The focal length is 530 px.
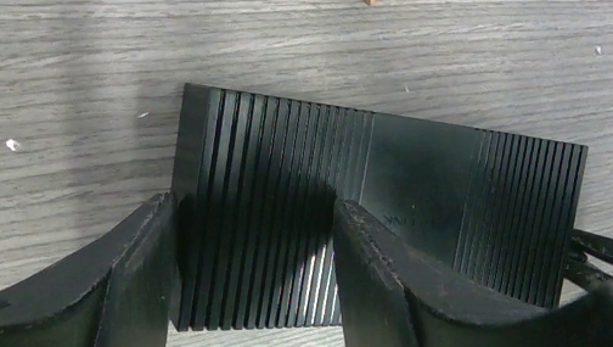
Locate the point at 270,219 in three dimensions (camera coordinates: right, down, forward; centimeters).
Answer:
(-1.0, 1.2, 14.4)

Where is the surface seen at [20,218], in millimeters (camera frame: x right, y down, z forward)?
(-80, 13, 141)

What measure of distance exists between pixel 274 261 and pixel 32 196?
0.070m

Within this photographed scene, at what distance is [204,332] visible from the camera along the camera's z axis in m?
0.170

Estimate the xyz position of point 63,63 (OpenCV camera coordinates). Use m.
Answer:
(-0.067, -0.030, 0.139)

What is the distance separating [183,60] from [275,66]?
0.030m

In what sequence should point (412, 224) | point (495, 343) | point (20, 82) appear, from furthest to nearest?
point (412, 224) > point (20, 82) > point (495, 343)

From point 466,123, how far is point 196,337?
12.3cm

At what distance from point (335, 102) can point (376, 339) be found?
0.321 ft

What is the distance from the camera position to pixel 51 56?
0.137 m

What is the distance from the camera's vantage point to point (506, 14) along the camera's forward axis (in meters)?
0.201

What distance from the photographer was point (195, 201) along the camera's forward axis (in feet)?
0.442

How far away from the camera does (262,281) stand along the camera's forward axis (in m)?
0.147

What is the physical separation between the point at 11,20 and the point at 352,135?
0.098m

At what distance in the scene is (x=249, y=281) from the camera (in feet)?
0.472

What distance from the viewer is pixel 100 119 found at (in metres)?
0.146

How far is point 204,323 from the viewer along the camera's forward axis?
143mm

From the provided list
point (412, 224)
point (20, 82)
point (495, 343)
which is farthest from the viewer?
point (412, 224)

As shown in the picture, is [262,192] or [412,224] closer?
[262,192]

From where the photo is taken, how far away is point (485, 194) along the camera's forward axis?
17.3 centimetres

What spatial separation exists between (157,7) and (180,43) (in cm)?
1.2

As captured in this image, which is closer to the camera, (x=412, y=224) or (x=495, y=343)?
(x=495, y=343)

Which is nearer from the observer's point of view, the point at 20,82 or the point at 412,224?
the point at 20,82
